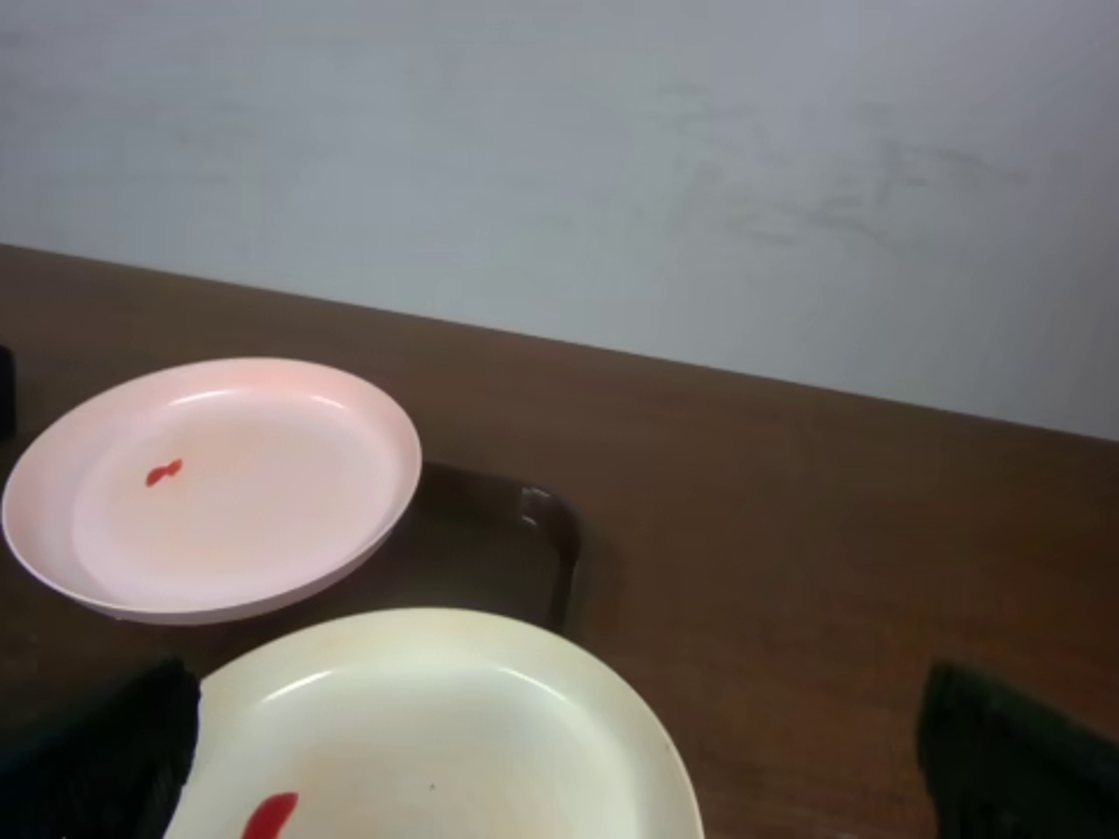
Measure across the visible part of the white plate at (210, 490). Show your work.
True size ≈ 18.2 cm
Edge pixels: (5, 490), (413, 490)
Size in pixels = 413 - 5 = 408 px
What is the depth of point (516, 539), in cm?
40.0
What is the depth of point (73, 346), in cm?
52.7
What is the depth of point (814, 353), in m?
0.62
